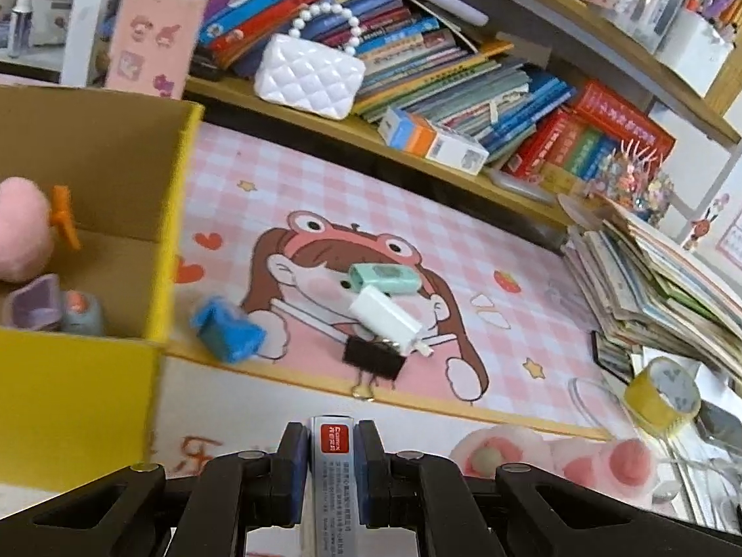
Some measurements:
Should a gripper that must stay clear of the white charger avoid moving right from the blue toy, as seen by the camera?
yes
Which side of the blue toy, right or left in the camera view, faces away from the black binder clip?
left
Would the yellow cardboard box at x=4, y=387 sit on the left once the photo is rotated through 180 degrees?
no
